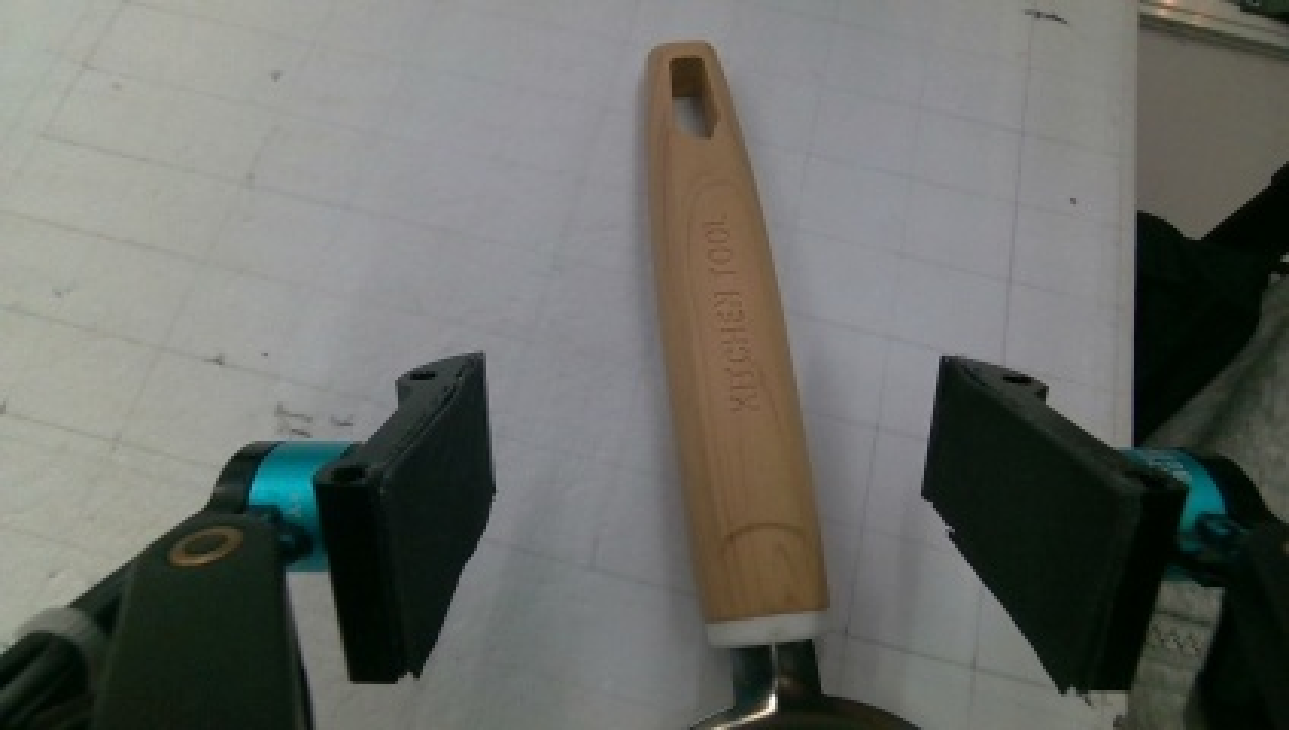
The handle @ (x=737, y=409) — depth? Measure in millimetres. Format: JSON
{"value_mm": 113}
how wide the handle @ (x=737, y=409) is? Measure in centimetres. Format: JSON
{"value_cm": 2.2}
